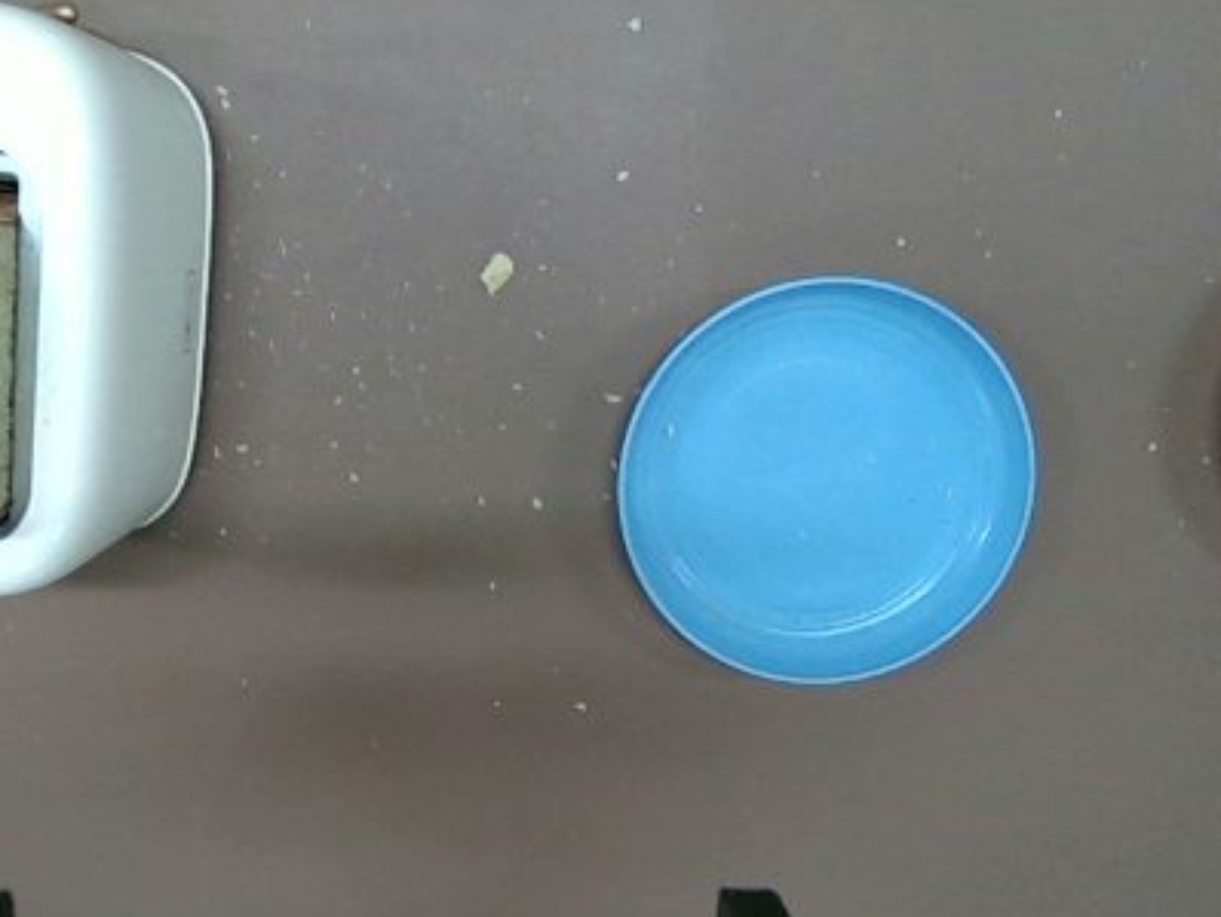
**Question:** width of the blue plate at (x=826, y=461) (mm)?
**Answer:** 196 mm.

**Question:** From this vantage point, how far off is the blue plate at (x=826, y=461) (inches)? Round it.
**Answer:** 23 in.

